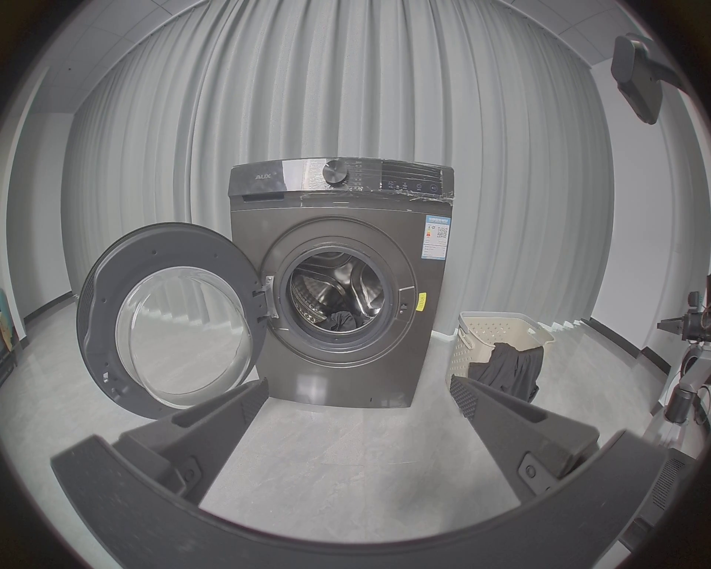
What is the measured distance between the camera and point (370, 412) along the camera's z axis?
0.670 m

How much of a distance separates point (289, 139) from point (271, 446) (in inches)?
53.02

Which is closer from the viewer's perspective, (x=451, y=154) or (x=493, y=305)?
(x=451, y=154)

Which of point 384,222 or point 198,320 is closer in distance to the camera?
point 384,222

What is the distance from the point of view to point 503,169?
32.48 inches

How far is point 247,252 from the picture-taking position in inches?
19.41

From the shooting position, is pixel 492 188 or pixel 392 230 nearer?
pixel 392 230

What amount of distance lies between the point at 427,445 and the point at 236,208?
3.177 feet

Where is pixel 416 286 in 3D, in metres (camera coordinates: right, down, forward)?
(0.167, 0.009, 0.507)

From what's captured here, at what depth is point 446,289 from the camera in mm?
1117

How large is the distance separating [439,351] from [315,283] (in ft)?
2.668

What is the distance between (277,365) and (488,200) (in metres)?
1.348

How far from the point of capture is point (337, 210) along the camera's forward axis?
0.448 meters

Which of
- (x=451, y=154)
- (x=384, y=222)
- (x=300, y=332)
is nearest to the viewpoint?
(x=384, y=222)

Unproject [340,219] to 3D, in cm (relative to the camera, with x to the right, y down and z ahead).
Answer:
(-3.8, -15.9, 46.2)

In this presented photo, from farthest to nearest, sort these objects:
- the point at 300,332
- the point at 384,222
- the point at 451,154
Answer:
the point at 451,154 → the point at 300,332 → the point at 384,222

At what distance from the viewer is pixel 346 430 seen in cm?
59.0

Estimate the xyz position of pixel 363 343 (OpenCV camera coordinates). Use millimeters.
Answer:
(24, 187, 574)

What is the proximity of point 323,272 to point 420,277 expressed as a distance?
429 millimetres

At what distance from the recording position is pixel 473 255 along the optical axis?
3.479ft

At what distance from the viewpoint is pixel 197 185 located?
0.839 m

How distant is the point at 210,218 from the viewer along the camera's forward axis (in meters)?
0.939

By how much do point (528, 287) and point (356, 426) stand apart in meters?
1.393
